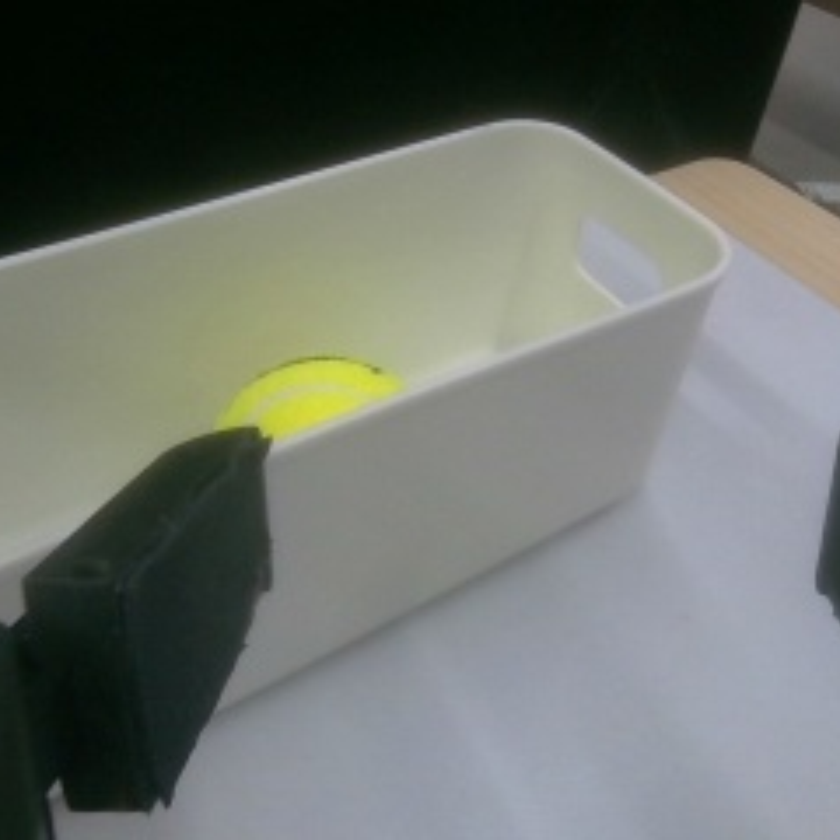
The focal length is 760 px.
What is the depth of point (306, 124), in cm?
114.0
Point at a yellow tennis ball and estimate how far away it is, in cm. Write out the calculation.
Position in the image: (309, 397)
Edge pixels: (219, 426), (376, 367)
Size in the image = sqrt((376 - 219)^2 + (426 - 367)^2) = 168 px
Actual size ≈ 4.7 cm
Depth = focal length * actual size / size in the image = 760 * 4.7 / 168 = 21.3 cm
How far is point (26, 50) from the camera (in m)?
0.890
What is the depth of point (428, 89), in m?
1.197
